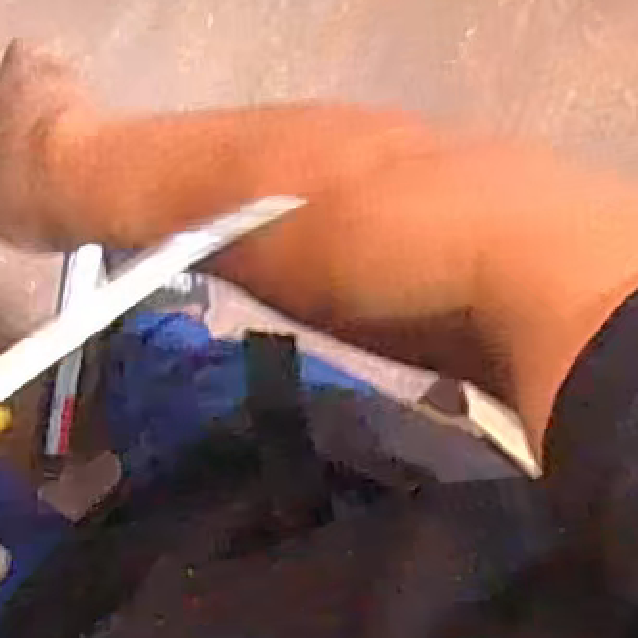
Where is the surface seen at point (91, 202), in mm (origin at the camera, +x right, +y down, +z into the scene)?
(-88, -45, 411)

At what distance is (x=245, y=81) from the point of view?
4.228 feet

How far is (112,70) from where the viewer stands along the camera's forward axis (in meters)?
1.232

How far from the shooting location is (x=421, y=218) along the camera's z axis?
0.291 meters

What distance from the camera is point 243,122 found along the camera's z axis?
1.185 ft

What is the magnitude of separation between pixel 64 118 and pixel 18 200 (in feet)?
0.148

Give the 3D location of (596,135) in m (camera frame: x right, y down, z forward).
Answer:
(0.359, -0.242, 1.445)

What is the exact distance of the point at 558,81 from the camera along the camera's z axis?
4.627 ft

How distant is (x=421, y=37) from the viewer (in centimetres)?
134.3

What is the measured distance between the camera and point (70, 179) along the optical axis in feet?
1.377

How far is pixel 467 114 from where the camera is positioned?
4.554 ft

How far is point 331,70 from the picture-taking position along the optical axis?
4.316 feet

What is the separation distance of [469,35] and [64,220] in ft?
3.350

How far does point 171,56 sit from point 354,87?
0.229m

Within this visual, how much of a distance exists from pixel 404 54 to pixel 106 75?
0.372 meters

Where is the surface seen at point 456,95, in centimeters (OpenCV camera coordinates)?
(17.1, -28.3, 137.0)
